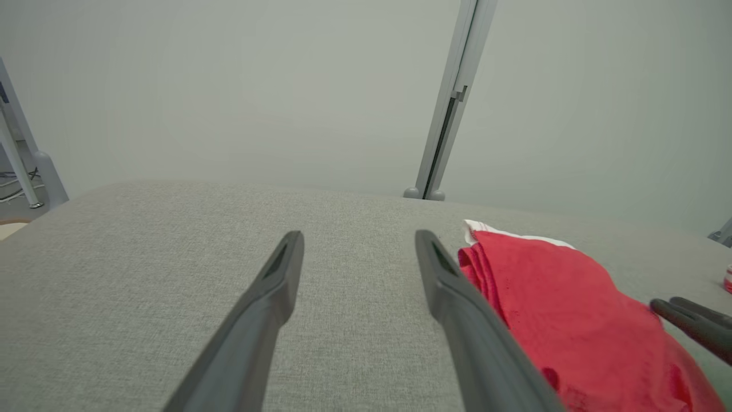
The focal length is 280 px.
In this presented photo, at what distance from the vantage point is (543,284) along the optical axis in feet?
0.721

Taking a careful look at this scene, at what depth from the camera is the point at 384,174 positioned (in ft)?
2.448

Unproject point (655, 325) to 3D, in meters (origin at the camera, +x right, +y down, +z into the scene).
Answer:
(0.218, 0.081, 0.203)

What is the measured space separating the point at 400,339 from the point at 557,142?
735mm

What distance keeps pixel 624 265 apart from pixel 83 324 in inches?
20.73

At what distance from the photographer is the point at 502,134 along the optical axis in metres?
0.693

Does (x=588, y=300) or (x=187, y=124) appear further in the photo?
(x=187, y=124)

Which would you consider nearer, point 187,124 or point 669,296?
point 669,296

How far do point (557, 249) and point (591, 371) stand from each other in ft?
0.348

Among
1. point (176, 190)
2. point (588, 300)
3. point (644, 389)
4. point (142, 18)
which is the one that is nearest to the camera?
point (644, 389)

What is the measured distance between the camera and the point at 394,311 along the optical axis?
0.224 meters

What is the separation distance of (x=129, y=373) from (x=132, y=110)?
2.332ft

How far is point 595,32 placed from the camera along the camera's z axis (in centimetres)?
57.3

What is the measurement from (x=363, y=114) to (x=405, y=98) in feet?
0.335

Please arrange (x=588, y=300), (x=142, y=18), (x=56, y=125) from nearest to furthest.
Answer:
(x=588, y=300) < (x=142, y=18) < (x=56, y=125)

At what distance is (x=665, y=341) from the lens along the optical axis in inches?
7.69

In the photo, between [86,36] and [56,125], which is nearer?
[86,36]

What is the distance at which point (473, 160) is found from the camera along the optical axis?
0.730 m

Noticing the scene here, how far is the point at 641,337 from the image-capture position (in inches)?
7.65

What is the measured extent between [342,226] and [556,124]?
65.1 cm

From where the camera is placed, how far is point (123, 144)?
2.220 ft

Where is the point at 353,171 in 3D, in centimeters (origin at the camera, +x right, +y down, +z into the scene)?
(-3.5, -12.3, 73.9)

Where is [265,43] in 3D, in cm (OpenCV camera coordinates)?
(-21.2, -36.5, 57.5)
